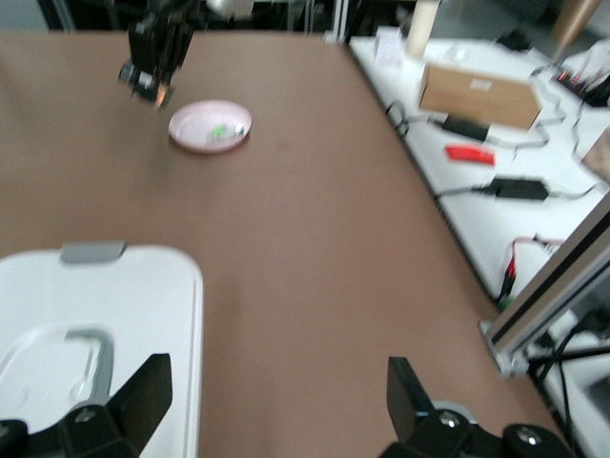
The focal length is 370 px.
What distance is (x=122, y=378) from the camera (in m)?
0.330

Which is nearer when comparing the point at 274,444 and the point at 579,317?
the point at 274,444

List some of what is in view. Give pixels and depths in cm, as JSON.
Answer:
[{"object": "box lid", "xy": [95, 305], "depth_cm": 36.9}]

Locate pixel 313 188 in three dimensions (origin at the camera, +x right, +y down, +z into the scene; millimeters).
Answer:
(12, -85, 749)

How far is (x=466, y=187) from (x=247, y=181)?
467mm

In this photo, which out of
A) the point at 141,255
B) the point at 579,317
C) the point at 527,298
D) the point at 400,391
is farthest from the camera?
the point at 579,317

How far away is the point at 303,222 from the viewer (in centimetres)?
68.4

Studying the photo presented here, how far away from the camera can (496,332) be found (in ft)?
1.716

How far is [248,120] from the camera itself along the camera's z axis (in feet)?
2.865

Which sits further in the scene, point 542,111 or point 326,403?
point 542,111

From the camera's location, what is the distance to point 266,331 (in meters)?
0.531

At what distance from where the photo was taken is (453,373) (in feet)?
1.675

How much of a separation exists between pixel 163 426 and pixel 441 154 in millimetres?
791

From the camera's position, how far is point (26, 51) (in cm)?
105.8

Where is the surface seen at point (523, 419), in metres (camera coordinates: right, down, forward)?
(0.282, 0.245, 0.475)

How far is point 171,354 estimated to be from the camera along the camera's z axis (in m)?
0.348

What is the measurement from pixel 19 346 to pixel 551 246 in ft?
2.655

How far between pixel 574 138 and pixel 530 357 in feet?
2.365
